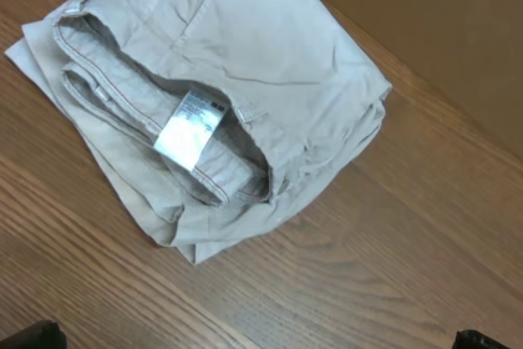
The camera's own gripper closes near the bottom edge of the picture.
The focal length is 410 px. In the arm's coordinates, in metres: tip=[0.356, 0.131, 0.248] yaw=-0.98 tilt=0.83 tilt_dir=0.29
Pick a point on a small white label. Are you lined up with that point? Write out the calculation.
Small white label: pixel (188, 131)
Where the gripper would land if it went straight down: (161, 339)
Gap right in the picture ≈ 0.004 m
Gap up in the picture ≈ 0.164 m
Picture right, in the arm's axes = (cos(yaw), sin(yaw)) = (cos(-0.98), sin(-0.98)) = (0.557, -0.830)
Picture up, in the arm's axes = (-sin(yaw), cos(yaw)) = (0.830, 0.557)
Move = gap right × picture right + gap up × picture up = 0.004 × (0.557, -0.830) + 0.164 × (0.830, 0.557) = (0.138, 0.088) m
New position = tip + move = (0.356, 0.131) + (0.138, 0.088) = (0.494, 0.219) m
Distance to move = √(0.138² + 0.088²) = 0.164 m
Lined up (within 0.02 m)? 0.164 ≥ 0.02, so no
